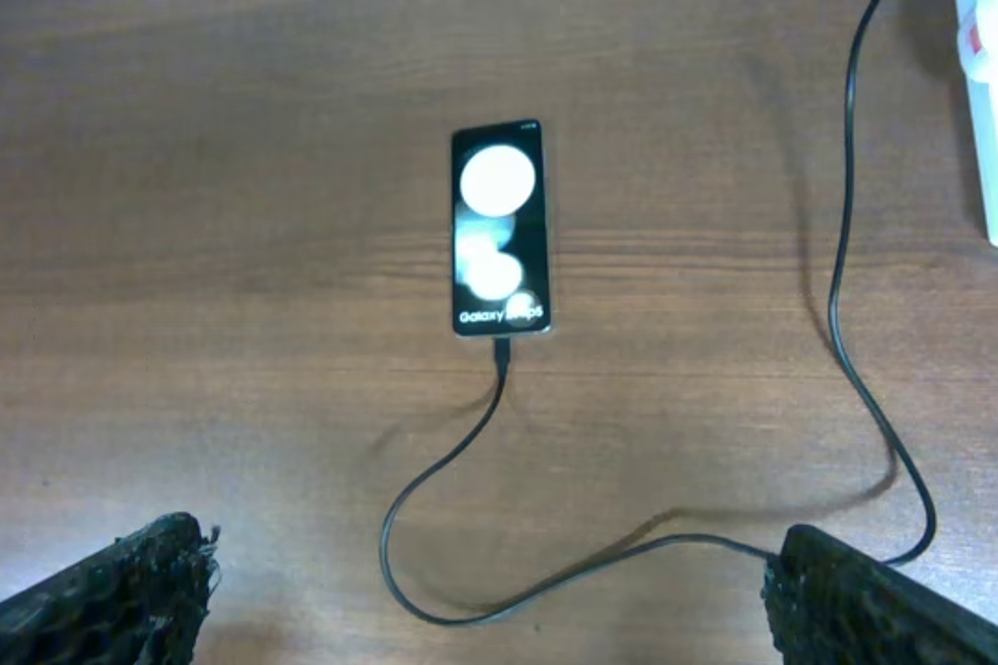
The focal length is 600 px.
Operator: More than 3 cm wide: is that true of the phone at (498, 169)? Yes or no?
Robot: yes
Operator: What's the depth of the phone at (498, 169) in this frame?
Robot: 45.5 cm
